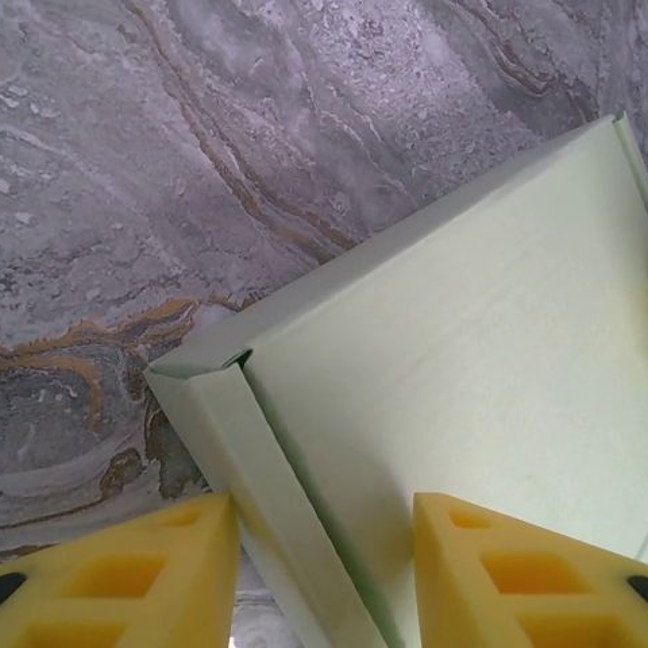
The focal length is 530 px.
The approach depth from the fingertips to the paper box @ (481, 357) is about 2.7 centimeters.
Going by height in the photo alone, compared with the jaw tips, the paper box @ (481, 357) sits higher.
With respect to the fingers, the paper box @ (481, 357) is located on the right.
